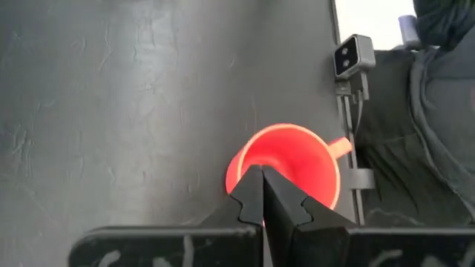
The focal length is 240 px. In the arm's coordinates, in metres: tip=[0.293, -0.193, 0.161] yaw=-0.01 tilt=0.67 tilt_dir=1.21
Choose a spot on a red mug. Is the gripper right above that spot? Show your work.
Red mug: pixel (286, 147)
Going straight down, the gripper lands at: (210, 192)
Offset right in the picture ≈ 0.067 m
Offset up in the picture ≈ 0.043 m
Picture right, in the arm's axes = (cos(yaw), sin(yaw)) = (cos(-0.01), sin(-0.01)) = (1.000, -0.010)
Picture up, in the arm's axes = (-sin(yaw), cos(yaw)) = (0.010, 1.000)
Move = offset right * picture right + offset up * picture up = 0.067 * (1.000, -0.010) + 0.043 * (0.010, 1.000) = (0.067, 0.042) m
New position = tip + move = (0.293, -0.193) + (0.067, 0.042) = (0.360, -0.151) m
Length of the move = sqrt(0.067^2 + 0.042^2) = 0.079 m
Lined up (within 0.02 m)? 0.079 >= 0.02, so no
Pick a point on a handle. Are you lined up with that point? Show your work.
Handle: pixel (340, 147)
Going straight down, the gripper lands at: (210, 192)
Offset right in the picture ≈ 0.105 m
Offset up in the picture ≈ 0.038 m
Picture right, in the arm's axes = (cos(yaw), sin(yaw)) = (cos(-0.01), sin(-0.01)) = (1.000, -0.010)
Picture up, in the arm's axes = (-sin(yaw), cos(yaw)) = (0.010, 1.000)
Move = offset right * picture right + offset up * picture up = 0.105 * (1.000, -0.010) + 0.038 * (0.010, 1.000) = (0.105, 0.037) m
New position = tip + move = (0.293, -0.193) + (0.105, 0.037) = (0.398, -0.156) m
Length of the move = sqrt(0.105^2 + 0.037^2) = 0.111 m
Lined up (within 0.02 m)? 0.111 >= 0.02, so no
